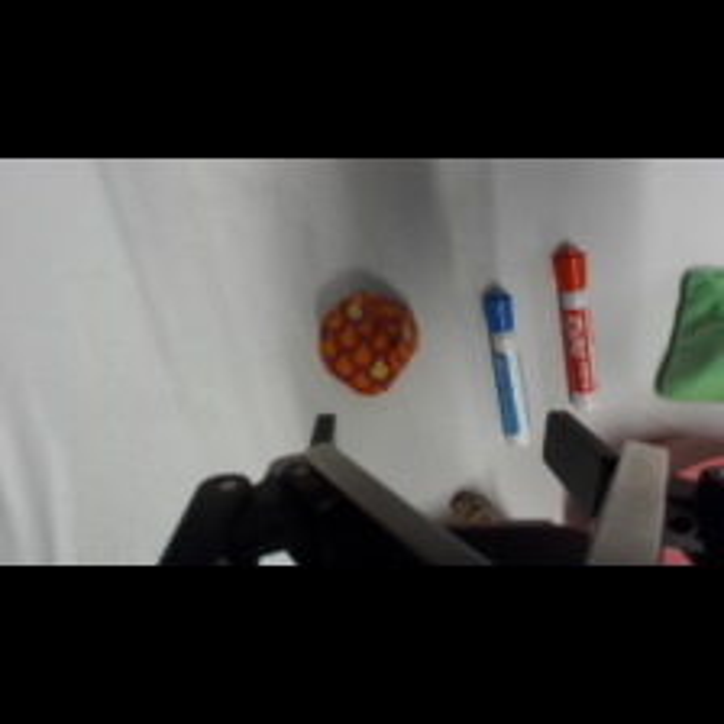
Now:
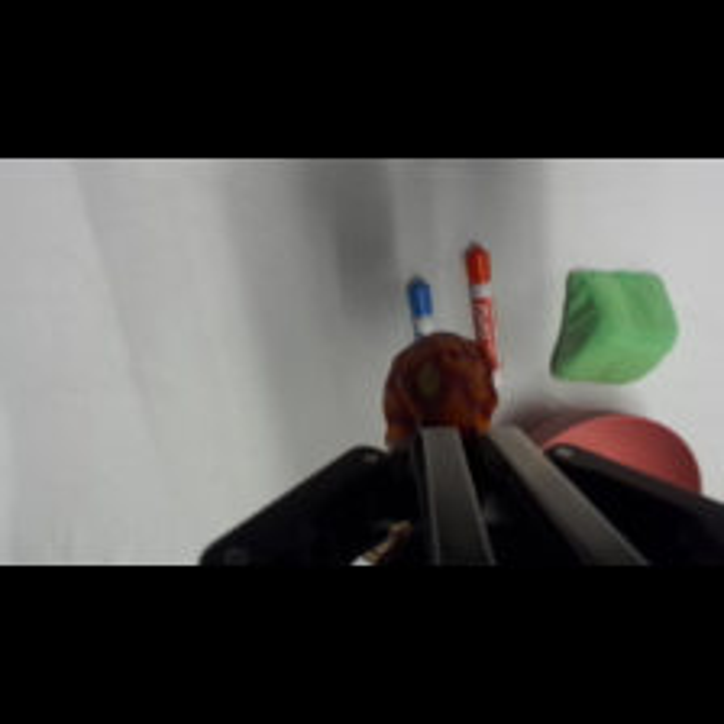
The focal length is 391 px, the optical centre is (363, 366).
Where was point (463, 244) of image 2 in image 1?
[552, 244]
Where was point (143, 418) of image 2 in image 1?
[194, 450]
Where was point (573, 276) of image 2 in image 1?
[690, 277]
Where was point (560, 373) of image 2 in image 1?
[669, 393]
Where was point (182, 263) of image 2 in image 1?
[227, 284]
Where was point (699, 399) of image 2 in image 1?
out of view
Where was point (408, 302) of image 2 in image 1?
[484, 315]
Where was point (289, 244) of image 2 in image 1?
[344, 256]
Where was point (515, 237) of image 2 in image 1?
[616, 233]
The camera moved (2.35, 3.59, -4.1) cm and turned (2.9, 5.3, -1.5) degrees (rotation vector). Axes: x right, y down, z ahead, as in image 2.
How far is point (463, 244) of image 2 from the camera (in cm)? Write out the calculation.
In image 1: (552, 244)
Lens distortion: small
With the camera's turn undone = (552, 244) rotated by (-2.9, -5.3, 1.5) degrees = (510, 274)
Shift in x = 510 - 463 = 47 px
Pixels from centre = 510 - 363 = 147 px
Depth = (focal length * move right - pixels from centre * move ahead) / shift = (391 * 2.35 - 147 * (-4.1)) / 47 = (918.85 - (-602.7)) / 47 = 1521.55 / 47 = 32.4 cm
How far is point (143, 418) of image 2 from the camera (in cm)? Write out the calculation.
In image 1: (194, 450)
Lens distortion: small
With the camera's turn undone = (194, 450) rotated by (-2.9, -5.3, 1.5) degrees = (144, 470)
Shift in y = 470 - 418 = 52 px
Pixels from centre = 470 - 366 = 104 px
Depth = (focal length * move down - pixels from centre * move ahead) / shift = (391 * 3.59 - 104 * (-4.1)) / 52 = (1403.69 - (-426.4)) / 52 = 1830.09 / 52 = 35.2 cm
